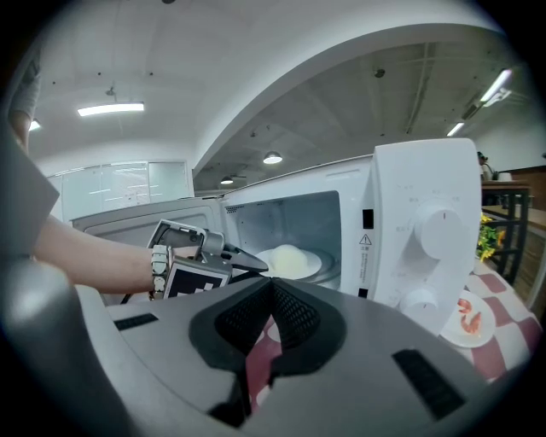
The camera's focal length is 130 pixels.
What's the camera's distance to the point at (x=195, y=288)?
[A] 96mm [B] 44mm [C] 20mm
A
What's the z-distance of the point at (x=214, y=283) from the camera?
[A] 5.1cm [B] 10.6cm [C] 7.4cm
B
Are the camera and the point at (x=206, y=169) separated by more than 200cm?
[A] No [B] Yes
B
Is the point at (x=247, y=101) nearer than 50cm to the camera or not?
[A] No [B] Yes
A
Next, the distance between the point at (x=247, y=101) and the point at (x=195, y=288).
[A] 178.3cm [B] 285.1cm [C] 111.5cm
A
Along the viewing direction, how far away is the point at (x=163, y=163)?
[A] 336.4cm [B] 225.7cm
B
